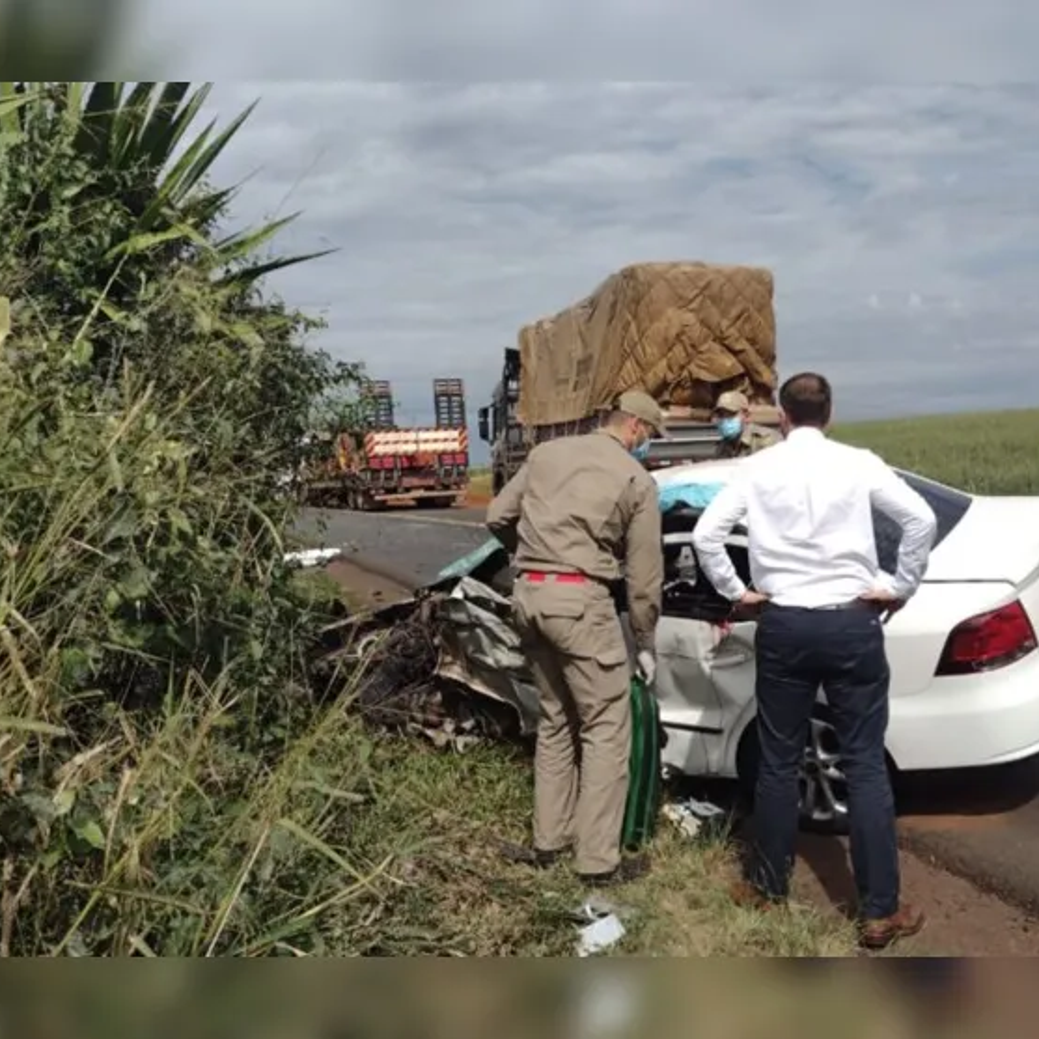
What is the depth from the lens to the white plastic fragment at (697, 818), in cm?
500.4
